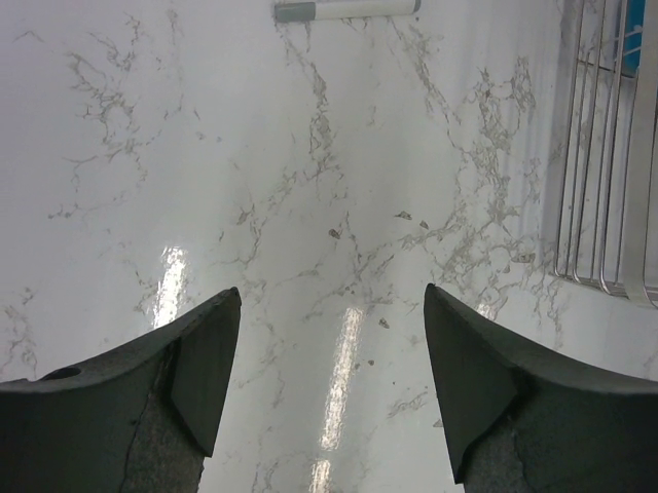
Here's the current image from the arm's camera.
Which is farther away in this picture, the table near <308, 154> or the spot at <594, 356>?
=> spot at <594, 356>
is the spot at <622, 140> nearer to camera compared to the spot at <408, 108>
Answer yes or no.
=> No.
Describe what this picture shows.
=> A view from above of a white marble-patterned surface with two dark gripper fingers at the bottom, part of a metal wire rack at the right and a white and grey pen-like object at the top edge.
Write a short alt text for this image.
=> An open gripper above a white marbled surface, with a wire rack off to one side.
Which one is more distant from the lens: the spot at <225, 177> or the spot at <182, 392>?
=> spot at <225, 177>
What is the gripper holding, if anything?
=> Nothing.
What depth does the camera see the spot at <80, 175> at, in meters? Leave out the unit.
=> 0.277
